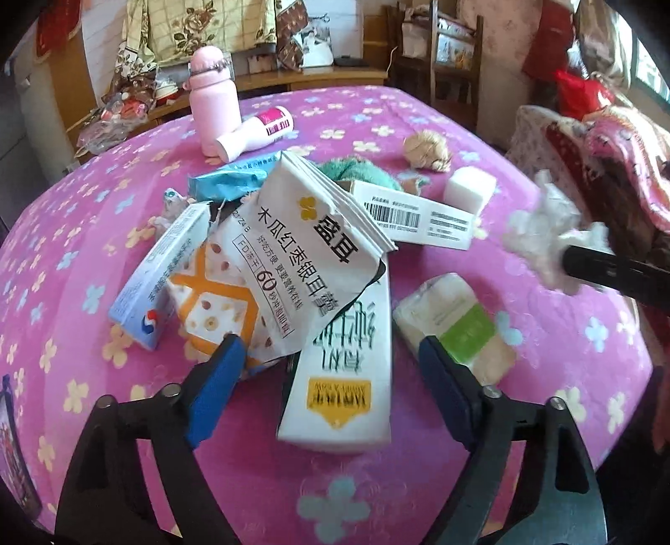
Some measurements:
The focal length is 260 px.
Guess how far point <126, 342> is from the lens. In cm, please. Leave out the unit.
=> 14.9
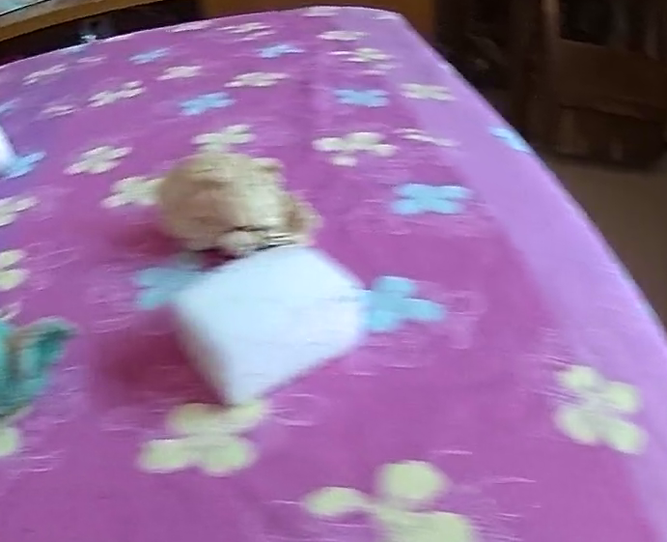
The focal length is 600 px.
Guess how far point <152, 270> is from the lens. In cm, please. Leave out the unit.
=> 27.0
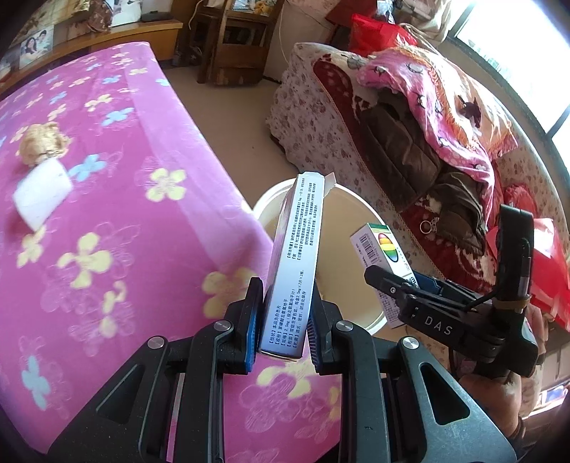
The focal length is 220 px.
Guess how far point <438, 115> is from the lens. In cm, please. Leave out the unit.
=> 43.6
